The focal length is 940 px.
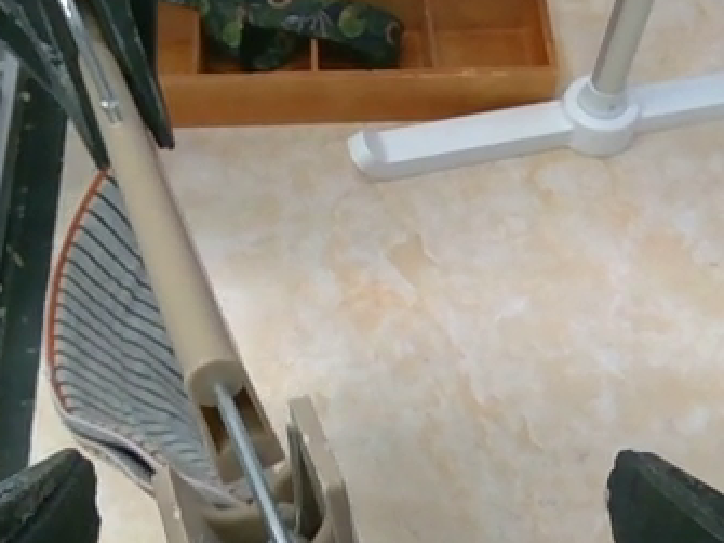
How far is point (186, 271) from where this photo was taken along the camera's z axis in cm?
17.5

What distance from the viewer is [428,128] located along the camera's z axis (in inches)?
26.71

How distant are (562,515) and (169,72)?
1.363 feet

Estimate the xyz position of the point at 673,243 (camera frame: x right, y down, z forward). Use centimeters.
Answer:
(21.8, -1.9, 65.2)

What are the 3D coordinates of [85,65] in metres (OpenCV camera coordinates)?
(-0.073, -0.054, 0.253)

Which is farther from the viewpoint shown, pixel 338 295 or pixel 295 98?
pixel 295 98

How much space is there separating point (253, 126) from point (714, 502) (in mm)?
612

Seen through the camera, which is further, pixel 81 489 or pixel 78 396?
pixel 78 396

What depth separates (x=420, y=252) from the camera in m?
0.65

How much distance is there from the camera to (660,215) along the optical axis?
26.19 inches

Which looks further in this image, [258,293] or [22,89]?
[22,89]

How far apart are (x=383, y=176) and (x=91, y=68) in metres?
0.43

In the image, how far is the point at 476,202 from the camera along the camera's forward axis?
2.189 feet

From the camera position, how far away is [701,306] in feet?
2.05

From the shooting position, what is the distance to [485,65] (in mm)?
729

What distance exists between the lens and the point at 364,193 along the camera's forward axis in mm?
670

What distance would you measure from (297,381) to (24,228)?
227 millimetres

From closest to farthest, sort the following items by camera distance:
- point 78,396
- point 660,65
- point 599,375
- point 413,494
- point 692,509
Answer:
1. point 692,509
2. point 78,396
3. point 413,494
4. point 599,375
5. point 660,65

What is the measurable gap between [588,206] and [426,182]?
11.7 cm

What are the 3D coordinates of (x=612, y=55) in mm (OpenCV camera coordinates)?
(170, -145, 640)

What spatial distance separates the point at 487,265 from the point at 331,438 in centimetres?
16.4

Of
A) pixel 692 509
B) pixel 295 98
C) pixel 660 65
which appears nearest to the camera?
pixel 692 509

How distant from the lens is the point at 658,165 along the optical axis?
0.69 meters
